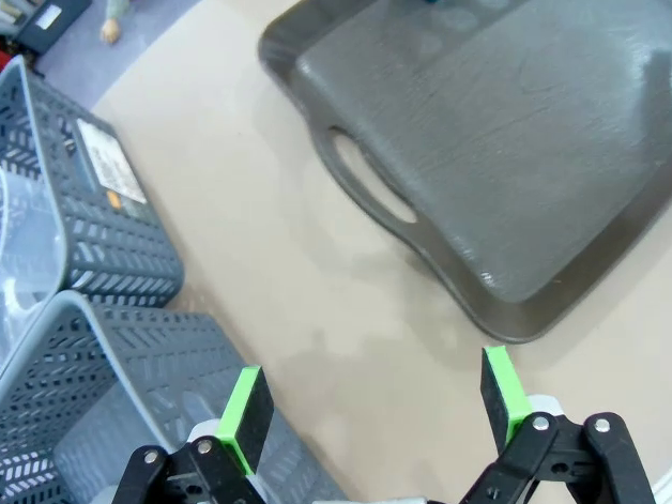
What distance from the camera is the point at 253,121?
0.28 meters

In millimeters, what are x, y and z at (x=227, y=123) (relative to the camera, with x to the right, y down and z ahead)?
(-87, -103, 291)

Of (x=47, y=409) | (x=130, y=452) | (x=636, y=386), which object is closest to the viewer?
(x=636, y=386)

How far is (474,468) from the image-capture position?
224 mm

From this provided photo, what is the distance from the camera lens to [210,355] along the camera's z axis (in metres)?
0.23

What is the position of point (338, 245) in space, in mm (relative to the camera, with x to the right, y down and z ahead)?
(2, -4, 260)

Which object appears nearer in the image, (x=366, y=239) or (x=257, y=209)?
(x=366, y=239)

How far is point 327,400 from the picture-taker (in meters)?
0.25

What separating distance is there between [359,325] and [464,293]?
7.4cm

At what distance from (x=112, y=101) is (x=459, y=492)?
0.46 m

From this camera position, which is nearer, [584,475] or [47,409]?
[584,475]

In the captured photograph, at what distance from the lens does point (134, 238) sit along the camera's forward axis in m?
0.24

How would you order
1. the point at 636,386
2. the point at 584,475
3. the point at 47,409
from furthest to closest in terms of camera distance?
the point at 47,409
the point at 636,386
the point at 584,475

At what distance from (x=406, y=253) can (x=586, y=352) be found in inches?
5.61

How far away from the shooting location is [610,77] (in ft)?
0.72

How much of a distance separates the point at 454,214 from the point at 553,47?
158 millimetres

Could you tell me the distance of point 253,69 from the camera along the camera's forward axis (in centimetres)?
29.2

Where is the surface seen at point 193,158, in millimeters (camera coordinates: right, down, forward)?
(-116, -76, 295)

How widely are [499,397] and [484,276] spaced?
0.14m

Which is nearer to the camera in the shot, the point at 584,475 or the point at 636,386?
the point at 584,475

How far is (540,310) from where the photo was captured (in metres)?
0.21

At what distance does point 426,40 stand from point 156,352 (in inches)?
10.80

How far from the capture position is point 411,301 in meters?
0.25
